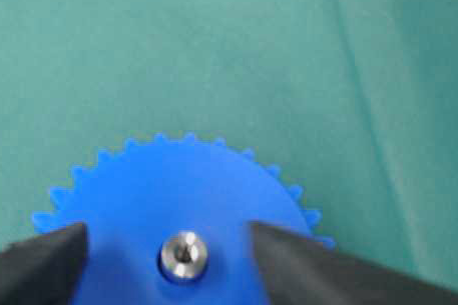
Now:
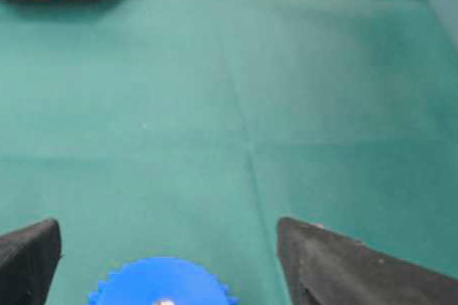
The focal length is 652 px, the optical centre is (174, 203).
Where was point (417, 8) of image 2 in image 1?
out of view
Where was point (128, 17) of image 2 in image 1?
out of view
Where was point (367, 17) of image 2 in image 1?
out of view
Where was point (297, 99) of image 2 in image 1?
out of view
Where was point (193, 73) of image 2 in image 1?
out of view
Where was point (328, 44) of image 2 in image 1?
out of view
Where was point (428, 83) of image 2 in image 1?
out of view
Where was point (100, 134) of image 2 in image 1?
out of view
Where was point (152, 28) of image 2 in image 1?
out of view
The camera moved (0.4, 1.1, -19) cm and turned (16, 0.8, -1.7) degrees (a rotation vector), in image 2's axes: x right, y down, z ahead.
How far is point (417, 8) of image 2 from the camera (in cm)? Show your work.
Same point in image 1: out of view, so can't triangulate
Estimated depth ≈ 58.4 cm
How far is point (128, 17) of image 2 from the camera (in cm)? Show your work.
Same point in image 1: out of view, so can't triangulate
Estimated depth ≈ 54.2 cm
